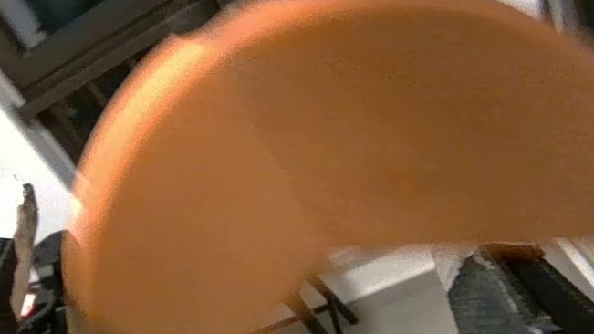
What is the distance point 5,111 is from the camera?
5.133 feet

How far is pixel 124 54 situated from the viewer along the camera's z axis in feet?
5.556

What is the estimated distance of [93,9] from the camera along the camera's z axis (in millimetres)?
1679

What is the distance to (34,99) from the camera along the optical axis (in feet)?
5.506

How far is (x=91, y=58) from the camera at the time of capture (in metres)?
1.693

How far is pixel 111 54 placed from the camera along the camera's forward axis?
168.5 cm

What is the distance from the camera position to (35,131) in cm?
166.8

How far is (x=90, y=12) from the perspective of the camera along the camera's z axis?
1678 millimetres

